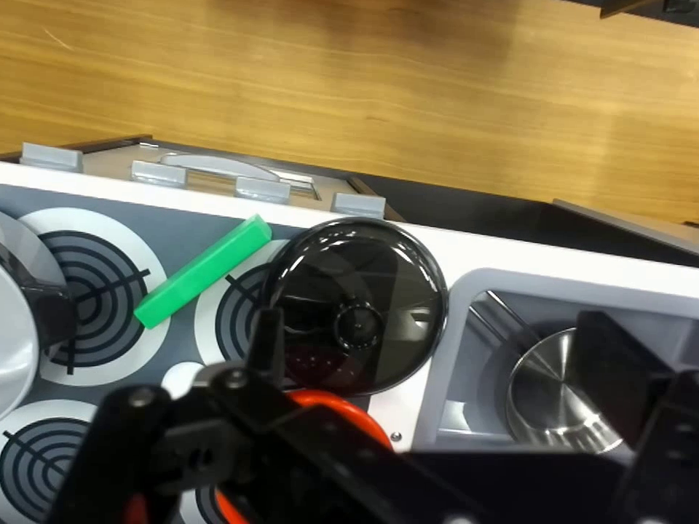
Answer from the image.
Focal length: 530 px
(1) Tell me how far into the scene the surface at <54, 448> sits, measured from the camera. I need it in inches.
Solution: ~14.1 inches
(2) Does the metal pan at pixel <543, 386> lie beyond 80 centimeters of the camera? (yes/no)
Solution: no
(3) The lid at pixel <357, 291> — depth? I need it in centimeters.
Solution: ~33.7 centimeters
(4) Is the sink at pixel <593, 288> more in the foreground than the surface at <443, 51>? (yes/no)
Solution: yes
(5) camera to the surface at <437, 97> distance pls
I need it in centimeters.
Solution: ~83.1 centimeters
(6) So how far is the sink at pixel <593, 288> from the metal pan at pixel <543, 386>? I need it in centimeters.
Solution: ~12.4 centimeters
